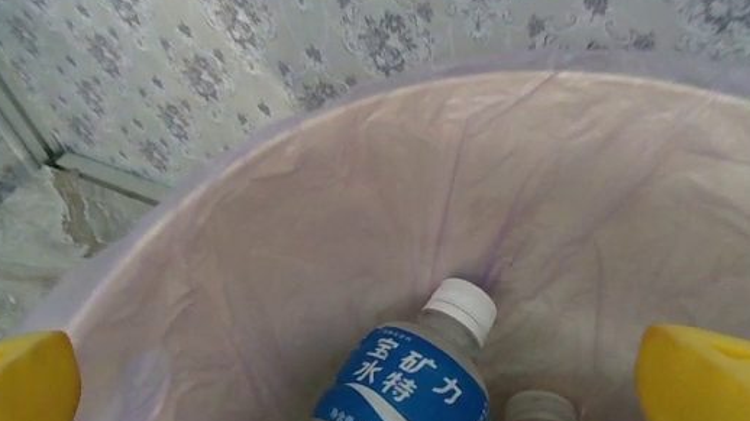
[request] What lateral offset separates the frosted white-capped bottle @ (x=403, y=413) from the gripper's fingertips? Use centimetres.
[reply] For the fingers to line up with the frosted white-capped bottle @ (x=403, y=413), the hand should shift 1.9 centimeters to the right.
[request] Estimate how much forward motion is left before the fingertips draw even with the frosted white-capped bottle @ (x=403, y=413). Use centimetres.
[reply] Ignoring sideways offset, the frosted white-capped bottle @ (x=403, y=413) is ahead of the fingertips along the approach axis by 8.0 centimeters.
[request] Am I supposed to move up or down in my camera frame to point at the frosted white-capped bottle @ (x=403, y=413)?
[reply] For pointing at the frosted white-capped bottle @ (x=403, y=413), the required shift in the wrist image is down.
